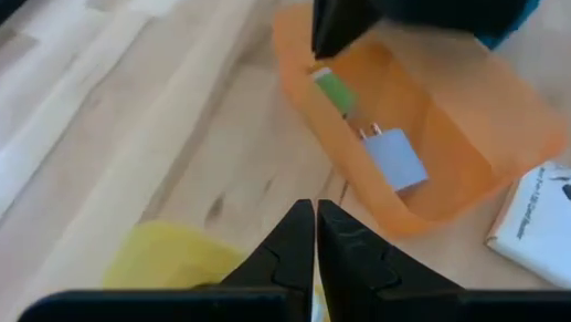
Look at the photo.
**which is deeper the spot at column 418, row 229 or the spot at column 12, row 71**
the spot at column 12, row 71

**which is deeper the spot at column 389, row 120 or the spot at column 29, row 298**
the spot at column 389, row 120

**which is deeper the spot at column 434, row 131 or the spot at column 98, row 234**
the spot at column 434, row 131

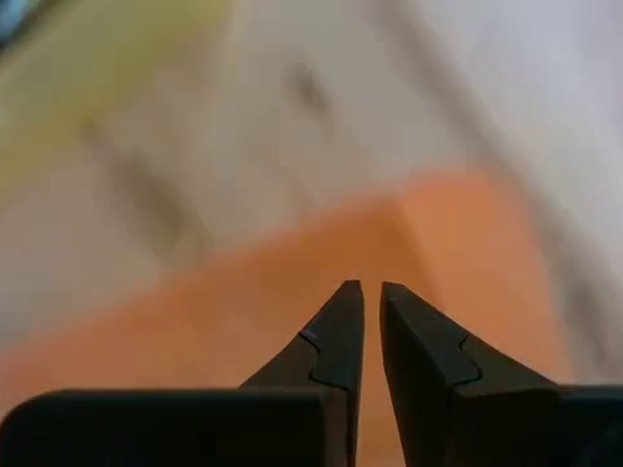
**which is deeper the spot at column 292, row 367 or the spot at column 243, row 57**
the spot at column 243, row 57

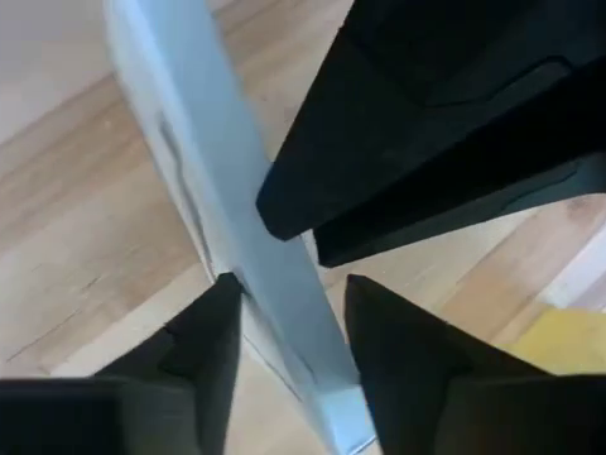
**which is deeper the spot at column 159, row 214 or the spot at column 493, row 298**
the spot at column 493, row 298

